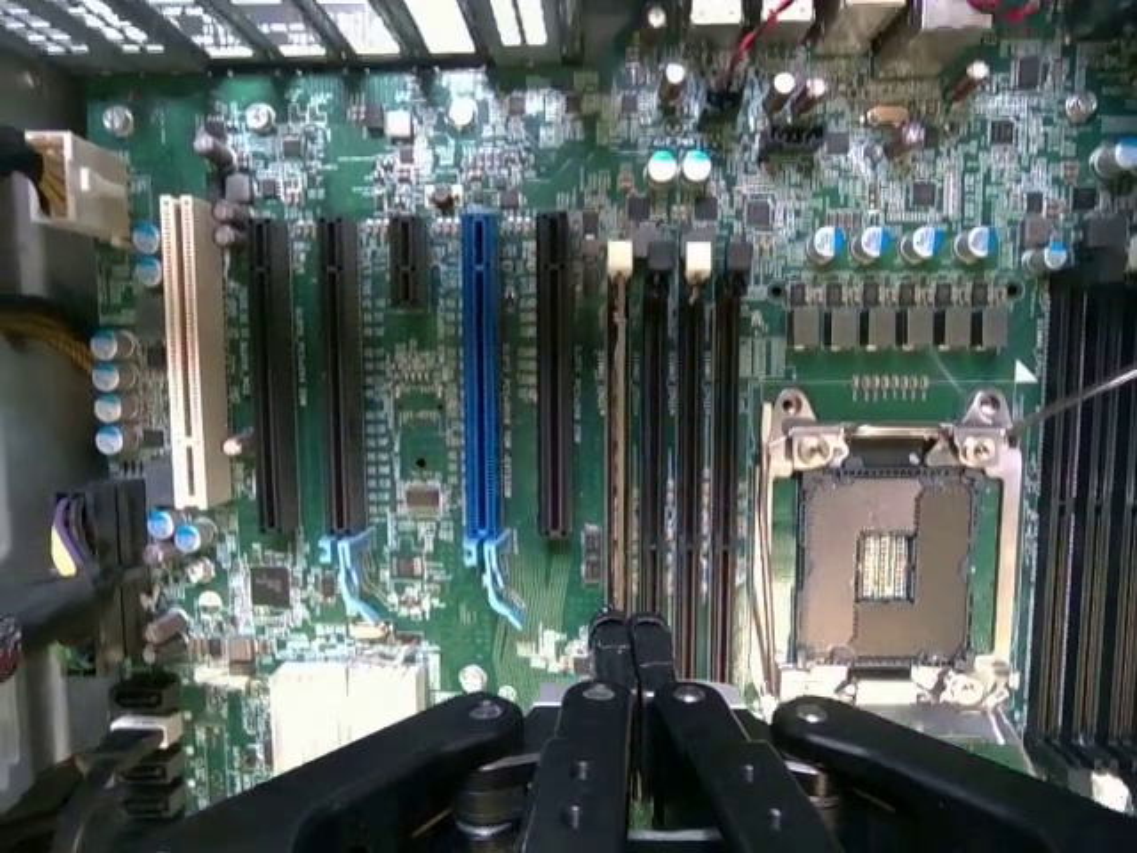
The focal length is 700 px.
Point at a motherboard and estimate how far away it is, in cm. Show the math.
Position in the image: (484, 356)
Edges: (102, 420), (1044, 378)
Span in pixels = √((1044 - 102)² + (420 - 378)²) = 943 px
Physical span ≈ 27.1 cm
Depth = focal length × physical span / span in pixels = 700 × 27.1 / 943 = 20.1 cm
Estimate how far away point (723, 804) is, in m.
0.08
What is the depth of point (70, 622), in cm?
15.1
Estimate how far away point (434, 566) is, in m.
0.21
